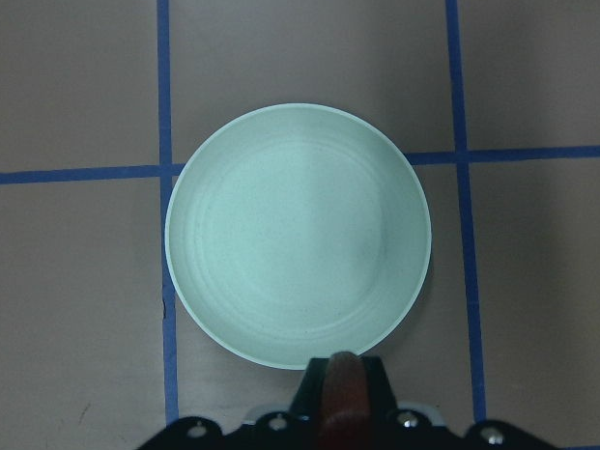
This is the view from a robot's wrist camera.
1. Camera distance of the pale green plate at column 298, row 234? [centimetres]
~35.9 centimetres
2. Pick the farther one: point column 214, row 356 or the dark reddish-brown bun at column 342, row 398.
point column 214, row 356
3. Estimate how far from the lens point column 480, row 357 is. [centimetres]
~35.5 centimetres
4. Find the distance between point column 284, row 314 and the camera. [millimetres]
~354 millimetres
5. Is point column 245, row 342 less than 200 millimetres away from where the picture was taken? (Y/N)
N
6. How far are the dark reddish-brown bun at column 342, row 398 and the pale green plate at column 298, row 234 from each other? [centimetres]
~23.4 centimetres
